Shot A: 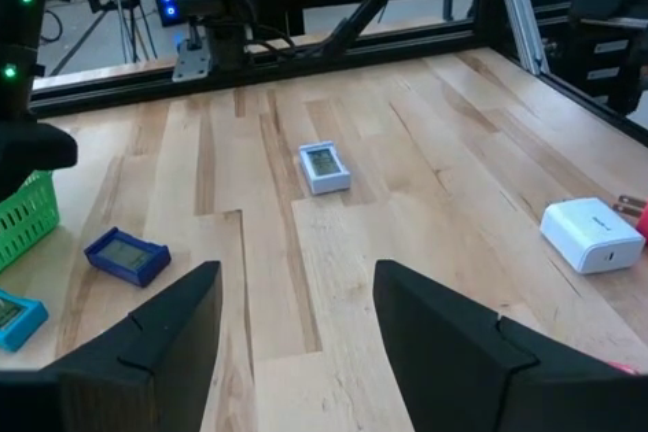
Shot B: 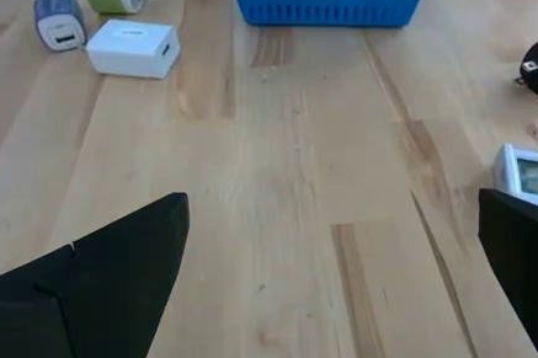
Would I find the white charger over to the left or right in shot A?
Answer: right
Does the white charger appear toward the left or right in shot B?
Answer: left
